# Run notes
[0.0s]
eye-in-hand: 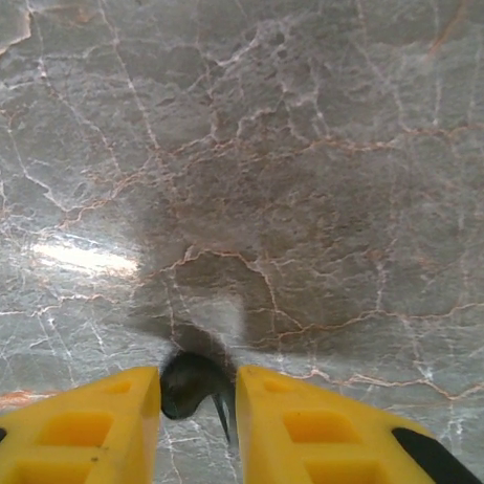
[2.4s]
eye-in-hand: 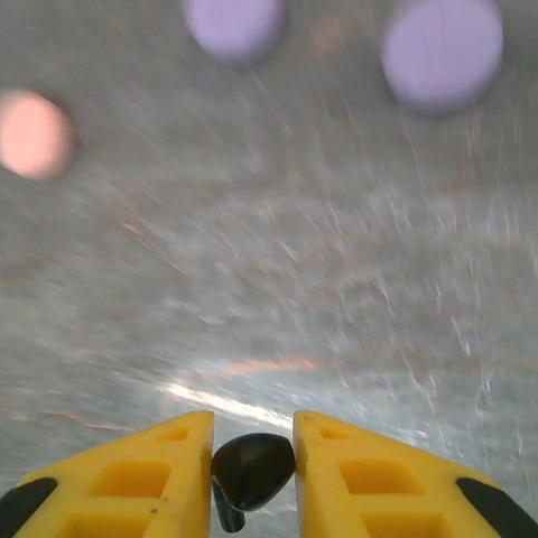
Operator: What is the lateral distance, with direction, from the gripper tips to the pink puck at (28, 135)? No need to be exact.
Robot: 13cm to the left
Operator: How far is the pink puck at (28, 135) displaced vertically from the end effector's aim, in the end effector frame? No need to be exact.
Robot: 3cm up
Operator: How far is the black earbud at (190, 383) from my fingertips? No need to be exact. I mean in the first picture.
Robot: 1cm
